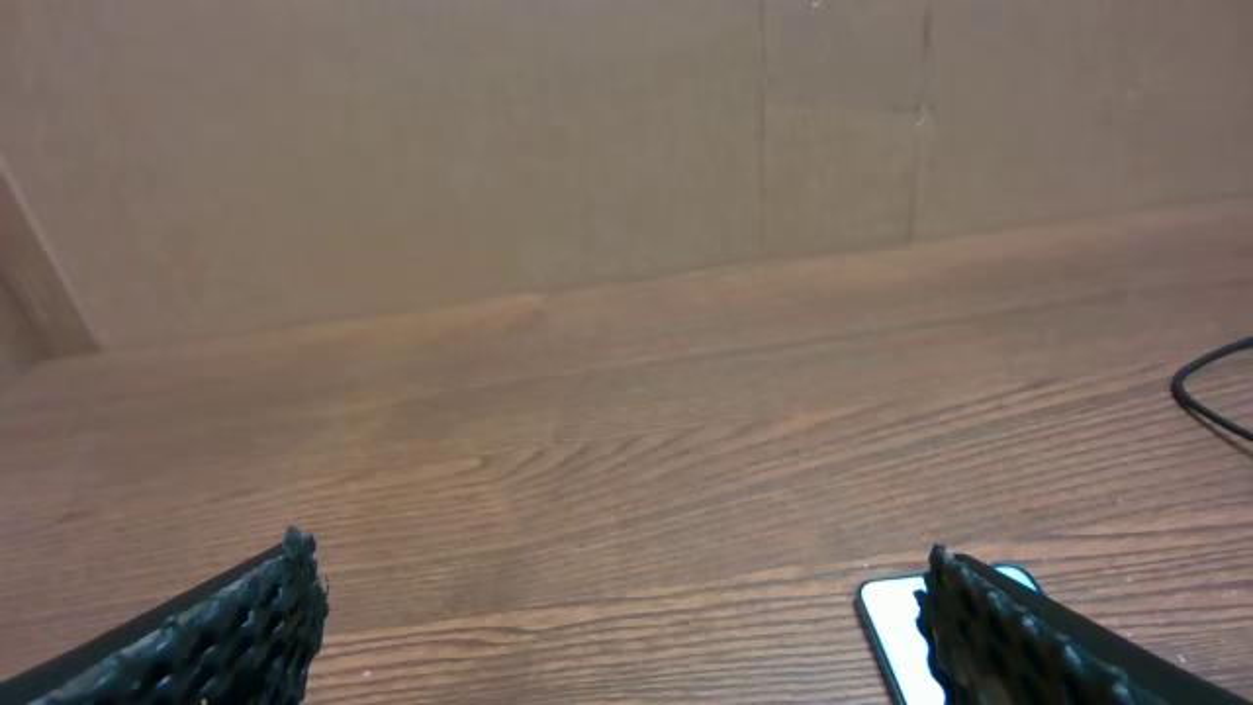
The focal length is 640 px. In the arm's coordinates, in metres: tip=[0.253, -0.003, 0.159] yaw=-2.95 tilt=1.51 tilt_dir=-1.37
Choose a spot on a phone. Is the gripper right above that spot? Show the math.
Phone: pixel (885, 596)
Where the gripper would land: below the picture
Gap right in the picture ≈ 0.096 m
Gap up in the picture ≈ 0.123 m
Picture right, in the arm's axes = (cos(yaw), sin(yaw)) = (cos(-2.95), sin(-2.95)) = (-0.982, -0.190)
Picture up, in the arm's axes = (-sin(yaw), cos(yaw)) = (0.190, -0.982)
Move = gap right * picture right + gap up * picture up = 0.096 * (-0.982, -0.190) + 0.123 * (0.190, -0.982) = (-0.071, -0.139) m
Goal = tip + move = (0.253, -0.003) + (-0.071, -0.139) = (0.182, -0.142) m
Distance to move = sqrt((-0.071)^2 + (-0.139)^2) = 0.156 m
Lined up (within 0.02 m)? 0.156 >= 0.02, so no
